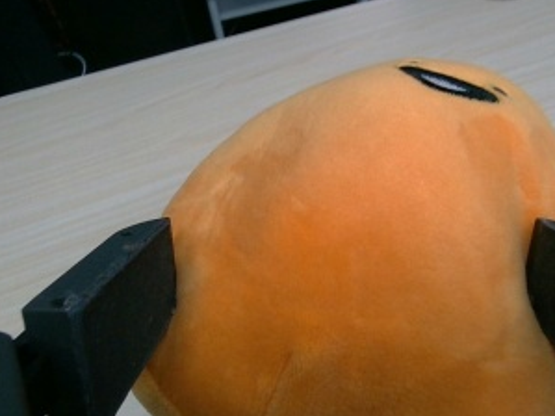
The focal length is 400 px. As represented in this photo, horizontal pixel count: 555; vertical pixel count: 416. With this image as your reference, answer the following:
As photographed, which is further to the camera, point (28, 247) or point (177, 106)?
point (177, 106)

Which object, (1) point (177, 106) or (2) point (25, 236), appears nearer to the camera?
(2) point (25, 236)

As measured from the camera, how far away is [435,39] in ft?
1.200

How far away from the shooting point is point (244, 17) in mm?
1982

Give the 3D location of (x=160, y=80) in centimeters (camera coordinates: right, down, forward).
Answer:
(-10.7, -11.8, 38.5)

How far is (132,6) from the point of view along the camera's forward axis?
1577 millimetres

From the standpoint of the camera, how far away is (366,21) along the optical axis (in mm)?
427

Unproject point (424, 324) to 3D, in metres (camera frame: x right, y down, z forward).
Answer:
(0.029, 0.023, 0.076)

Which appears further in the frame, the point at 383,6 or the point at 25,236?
the point at 383,6

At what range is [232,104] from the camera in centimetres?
32.8

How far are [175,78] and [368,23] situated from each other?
20.8 centimetres

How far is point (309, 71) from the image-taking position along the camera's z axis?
0.354m

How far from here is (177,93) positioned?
35.9 centimetres

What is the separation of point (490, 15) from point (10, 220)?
449 mm

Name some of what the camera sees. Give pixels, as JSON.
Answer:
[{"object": "plush", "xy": [366, 231]}]

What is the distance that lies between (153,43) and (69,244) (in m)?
1.615

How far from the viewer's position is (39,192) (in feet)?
0.917

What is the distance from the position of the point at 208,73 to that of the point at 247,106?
0.282ft
